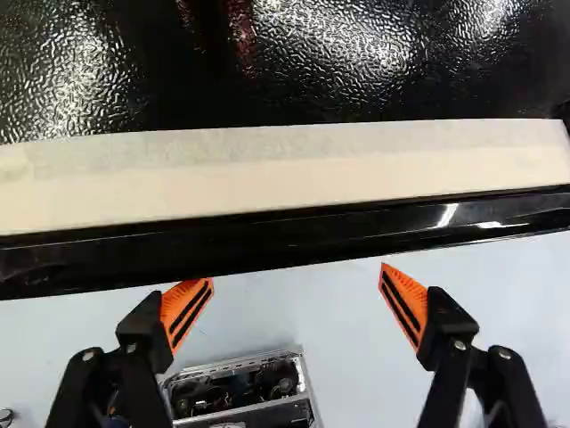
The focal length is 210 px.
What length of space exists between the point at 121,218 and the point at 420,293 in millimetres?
187

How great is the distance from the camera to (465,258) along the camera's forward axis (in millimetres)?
1038

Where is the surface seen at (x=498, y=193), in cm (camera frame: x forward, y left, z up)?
(15.5, -15.1, 2.2)

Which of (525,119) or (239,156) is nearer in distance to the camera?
(239,156)

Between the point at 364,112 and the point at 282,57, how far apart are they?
63mm

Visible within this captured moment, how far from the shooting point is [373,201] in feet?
0.465

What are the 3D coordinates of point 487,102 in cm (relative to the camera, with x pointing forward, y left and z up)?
(15.1, -14.1, 8.8)

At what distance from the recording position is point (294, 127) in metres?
0.133

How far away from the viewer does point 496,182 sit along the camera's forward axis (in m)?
0.151

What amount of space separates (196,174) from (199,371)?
0.991 metres

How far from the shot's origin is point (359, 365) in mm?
967

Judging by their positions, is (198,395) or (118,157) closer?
(118,157)

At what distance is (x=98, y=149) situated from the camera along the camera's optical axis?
0.120 meters

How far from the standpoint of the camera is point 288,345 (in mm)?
923

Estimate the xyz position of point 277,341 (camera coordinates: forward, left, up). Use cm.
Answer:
(91.9, 7.0, -51.4)

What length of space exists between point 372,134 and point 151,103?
0.138 meters

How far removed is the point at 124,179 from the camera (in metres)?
0.121

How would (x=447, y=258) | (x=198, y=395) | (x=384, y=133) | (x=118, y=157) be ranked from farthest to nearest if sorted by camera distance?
(x=447, y=258) > (x=198, y=395) > (x=384, y=133) > (x=118, y=157)

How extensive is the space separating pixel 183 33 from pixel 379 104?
0.429 feet

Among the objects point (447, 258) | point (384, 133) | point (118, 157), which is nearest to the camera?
point (118, 157)

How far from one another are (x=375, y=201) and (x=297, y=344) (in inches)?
37.69

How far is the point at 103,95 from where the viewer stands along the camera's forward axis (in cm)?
12.2
